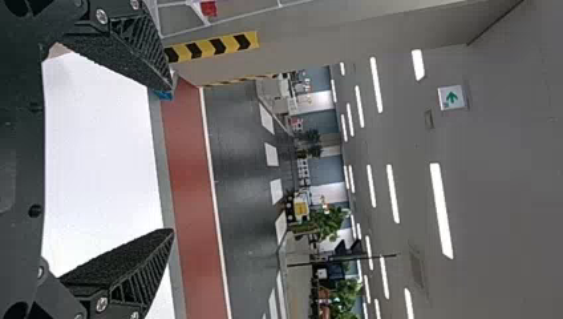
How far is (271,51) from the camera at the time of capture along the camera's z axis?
2337 millimetres

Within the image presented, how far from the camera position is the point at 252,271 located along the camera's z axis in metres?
4.242

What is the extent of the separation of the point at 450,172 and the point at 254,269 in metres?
3.050

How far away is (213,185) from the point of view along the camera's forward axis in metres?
3.146

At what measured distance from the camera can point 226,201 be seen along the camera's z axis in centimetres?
349.6

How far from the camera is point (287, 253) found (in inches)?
285.74

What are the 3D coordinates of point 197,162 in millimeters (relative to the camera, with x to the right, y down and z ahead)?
(-858, 44, 2788)

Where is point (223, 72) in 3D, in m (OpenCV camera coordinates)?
(-0.575, -0.794, 2.664)

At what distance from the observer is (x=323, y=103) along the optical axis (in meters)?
12.370

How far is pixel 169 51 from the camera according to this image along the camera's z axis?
2191 millimetres

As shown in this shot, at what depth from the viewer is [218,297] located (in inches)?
111.10

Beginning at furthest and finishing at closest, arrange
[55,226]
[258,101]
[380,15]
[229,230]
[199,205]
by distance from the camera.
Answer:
[258,101], [229,230], [199,205], [380,15], [55,226]

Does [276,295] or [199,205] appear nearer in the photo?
[199,205]

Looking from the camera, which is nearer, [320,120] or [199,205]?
[199,205]

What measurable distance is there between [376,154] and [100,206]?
7545mm

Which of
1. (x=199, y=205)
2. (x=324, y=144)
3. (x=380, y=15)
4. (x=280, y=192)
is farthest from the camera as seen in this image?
(x=324, y=144)

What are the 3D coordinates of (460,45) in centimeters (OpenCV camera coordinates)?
(175.9, -113.5, 288.5)

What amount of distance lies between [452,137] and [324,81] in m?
9.445

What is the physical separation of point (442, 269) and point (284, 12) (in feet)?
13.264

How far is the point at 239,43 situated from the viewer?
2.157 meters

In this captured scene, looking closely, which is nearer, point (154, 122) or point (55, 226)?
point (55, 226)

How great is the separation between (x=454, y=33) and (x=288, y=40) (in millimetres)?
1462

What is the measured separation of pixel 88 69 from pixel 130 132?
4.51 inches
